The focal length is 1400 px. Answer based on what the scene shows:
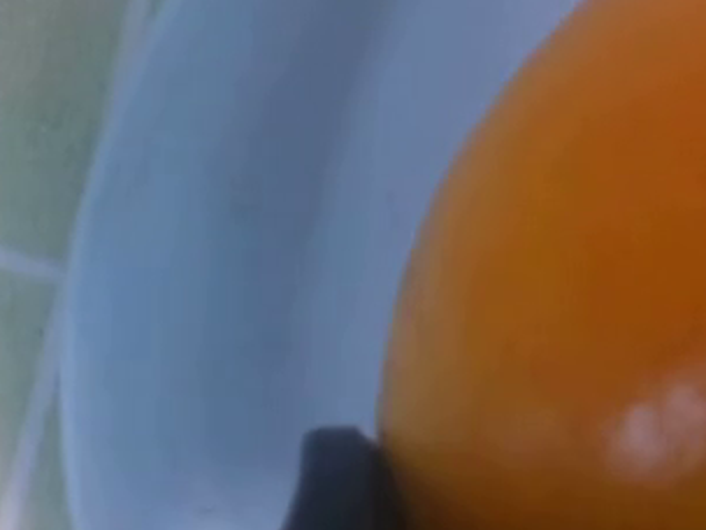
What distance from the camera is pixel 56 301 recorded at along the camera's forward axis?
0.184 m

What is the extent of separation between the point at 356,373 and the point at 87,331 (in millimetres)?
36

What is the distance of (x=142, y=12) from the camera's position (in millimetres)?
177

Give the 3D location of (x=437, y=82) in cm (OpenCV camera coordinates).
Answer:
(1.1, -2.3, 17.9)

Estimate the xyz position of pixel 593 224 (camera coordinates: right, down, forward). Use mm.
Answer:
(16, -3, 93)

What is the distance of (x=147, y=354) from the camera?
181 millimetres

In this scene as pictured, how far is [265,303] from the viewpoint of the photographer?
18.4 centimetres

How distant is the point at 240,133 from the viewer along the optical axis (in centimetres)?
17.8

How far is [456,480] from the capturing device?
0.323 feet

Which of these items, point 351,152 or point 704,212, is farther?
point 351,152

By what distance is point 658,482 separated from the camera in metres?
0.087

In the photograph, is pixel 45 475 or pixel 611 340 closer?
pixel 611 340

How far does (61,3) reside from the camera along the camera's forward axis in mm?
177

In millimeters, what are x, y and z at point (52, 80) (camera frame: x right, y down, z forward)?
(-39, -24, 179)

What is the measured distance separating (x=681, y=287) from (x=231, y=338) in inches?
4.06

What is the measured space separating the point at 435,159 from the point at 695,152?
9.1cm

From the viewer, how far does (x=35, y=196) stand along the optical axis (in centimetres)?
18.1

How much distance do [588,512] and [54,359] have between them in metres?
0.111

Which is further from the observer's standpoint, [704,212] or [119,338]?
[119,338]

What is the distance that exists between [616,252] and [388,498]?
0.083ft

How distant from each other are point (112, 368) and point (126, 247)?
0.053 feet
